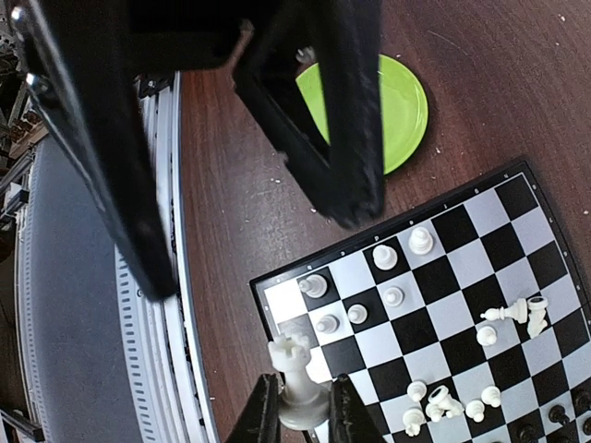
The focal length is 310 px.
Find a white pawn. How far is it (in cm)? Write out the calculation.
Pixel: (421, 239)
Endpoints: (421, 227), (421, 255)
Apparent size = 255 - 227 = 28 px
Real size ≈ 2.2 cm
Distance = focal length * real size / apparent size = 310 * 2.2 / 28 = 24.4 cm
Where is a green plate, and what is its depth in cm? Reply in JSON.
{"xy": [404, 110], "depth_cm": 27.8}
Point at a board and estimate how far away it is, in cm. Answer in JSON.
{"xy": [500, 251], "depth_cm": 21.7}
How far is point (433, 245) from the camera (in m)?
0.24
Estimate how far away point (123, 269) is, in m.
0.37
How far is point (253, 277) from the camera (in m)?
0.31
